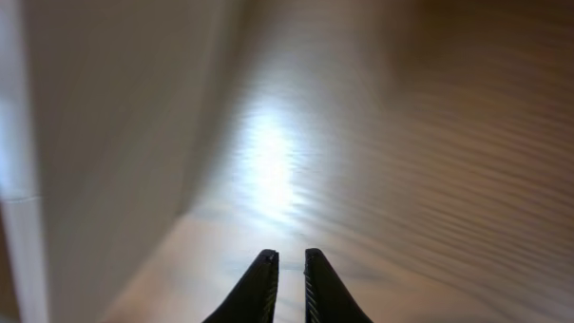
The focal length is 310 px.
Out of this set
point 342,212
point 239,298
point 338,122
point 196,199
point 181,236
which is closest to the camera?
point 239,298

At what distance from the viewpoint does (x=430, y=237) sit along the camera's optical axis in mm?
173

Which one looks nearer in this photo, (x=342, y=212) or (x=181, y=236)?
(x=342, y=212)

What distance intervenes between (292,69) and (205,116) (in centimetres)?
5.5

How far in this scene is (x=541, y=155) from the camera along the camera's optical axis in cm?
13.8

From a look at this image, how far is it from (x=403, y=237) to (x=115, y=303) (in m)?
0.263

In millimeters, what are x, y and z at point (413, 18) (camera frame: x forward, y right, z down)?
(124, 52, -58)

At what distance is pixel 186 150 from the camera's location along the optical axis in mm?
181

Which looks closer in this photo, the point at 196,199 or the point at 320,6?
the point at 320,6

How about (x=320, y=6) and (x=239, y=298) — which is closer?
(x=239, y=298)

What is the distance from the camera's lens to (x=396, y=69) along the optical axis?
0.135m

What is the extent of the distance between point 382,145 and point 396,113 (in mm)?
18

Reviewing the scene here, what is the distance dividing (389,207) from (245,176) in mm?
83

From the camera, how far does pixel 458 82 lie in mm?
132

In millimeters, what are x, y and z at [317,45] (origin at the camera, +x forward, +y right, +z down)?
(137, 14, -52)

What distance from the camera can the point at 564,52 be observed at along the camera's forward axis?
0.118m

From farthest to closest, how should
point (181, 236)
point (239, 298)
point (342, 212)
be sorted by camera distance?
point (181, 236), point (342, 212), point (239, 298)

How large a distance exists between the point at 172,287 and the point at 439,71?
0.244 metres

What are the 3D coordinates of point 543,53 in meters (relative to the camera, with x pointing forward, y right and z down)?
(0.120, 0.102, -0.043)

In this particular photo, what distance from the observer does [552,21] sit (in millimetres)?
114

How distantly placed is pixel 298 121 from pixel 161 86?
7.5 centimetres

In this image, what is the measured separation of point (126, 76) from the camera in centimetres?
16.3

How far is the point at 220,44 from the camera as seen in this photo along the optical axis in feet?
0.481
